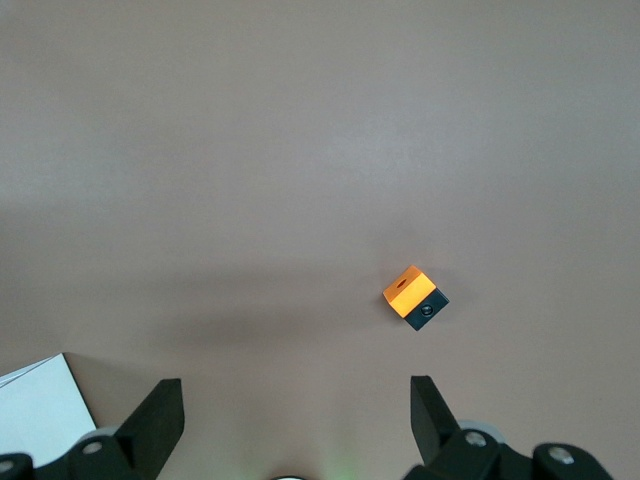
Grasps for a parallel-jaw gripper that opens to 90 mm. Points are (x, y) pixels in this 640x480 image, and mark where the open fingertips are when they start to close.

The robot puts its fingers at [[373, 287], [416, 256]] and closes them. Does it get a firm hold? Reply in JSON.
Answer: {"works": false, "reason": "misses"}

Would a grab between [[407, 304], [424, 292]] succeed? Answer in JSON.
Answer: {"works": false, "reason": "too_narrow"}

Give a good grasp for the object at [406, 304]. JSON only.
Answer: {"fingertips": [[395, 316], [435, 278]]}

